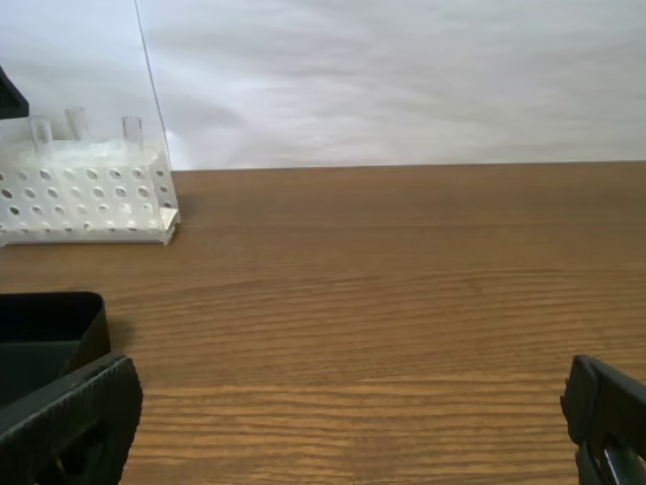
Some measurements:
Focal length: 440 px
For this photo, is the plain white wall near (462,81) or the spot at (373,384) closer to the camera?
The spot at (373,384)

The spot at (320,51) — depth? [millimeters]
548 millimetres

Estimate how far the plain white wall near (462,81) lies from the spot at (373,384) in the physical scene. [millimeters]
430 millimetres

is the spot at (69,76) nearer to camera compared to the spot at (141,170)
No

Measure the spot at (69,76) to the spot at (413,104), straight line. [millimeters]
437 millimetres

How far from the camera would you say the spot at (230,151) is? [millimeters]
619 millimetres

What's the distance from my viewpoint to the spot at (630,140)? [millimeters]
605 millimetres

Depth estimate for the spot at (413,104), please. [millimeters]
582 millimetres

